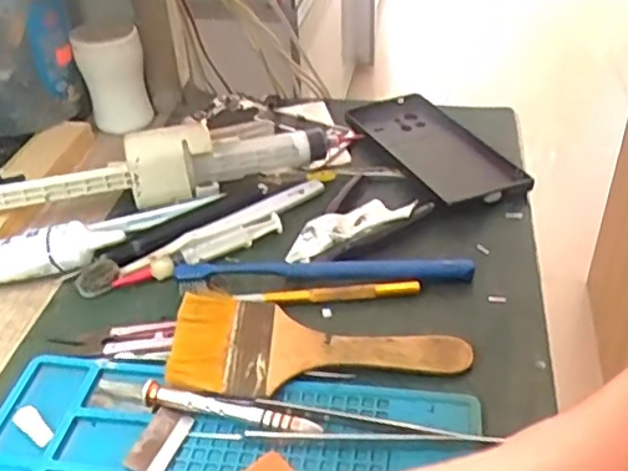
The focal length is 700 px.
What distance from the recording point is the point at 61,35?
0.570 metres

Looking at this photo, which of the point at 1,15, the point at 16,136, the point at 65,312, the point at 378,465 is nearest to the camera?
the point at 378,465

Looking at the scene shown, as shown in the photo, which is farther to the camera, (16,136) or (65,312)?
(16,136)

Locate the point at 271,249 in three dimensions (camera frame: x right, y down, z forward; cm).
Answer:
(-3.0, 1.0, 49.1)

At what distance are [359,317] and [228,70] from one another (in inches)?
11.54

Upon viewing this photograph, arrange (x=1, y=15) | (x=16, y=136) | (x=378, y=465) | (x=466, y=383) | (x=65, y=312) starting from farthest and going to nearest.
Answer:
(x=16, y=136), (x=1, y=15), (x=65, y=312), (x=466, y=383), (x=378, y=465)

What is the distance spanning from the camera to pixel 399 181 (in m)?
0.525

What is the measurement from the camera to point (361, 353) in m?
0.386

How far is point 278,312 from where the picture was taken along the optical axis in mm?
404

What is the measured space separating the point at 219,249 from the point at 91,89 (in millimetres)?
228

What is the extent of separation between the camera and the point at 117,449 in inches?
13.78

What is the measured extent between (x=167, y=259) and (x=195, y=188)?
71 millimetres

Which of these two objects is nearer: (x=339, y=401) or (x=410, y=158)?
(x=339, y=401)

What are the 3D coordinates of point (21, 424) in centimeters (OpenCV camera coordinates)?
(-14.8, 9.6, 36.4)

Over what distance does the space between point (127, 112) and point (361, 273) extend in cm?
29.7

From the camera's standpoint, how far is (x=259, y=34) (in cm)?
57.3

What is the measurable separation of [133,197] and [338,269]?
16.4 cm

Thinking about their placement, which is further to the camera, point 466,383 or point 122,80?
point 122,80

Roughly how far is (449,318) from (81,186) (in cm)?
26.9

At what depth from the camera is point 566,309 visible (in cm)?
156.1

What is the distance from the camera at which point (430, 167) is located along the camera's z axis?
59.8 cm

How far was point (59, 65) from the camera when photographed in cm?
57.7

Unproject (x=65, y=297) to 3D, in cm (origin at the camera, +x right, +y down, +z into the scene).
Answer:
(-15.4, 3.8, 44.5)
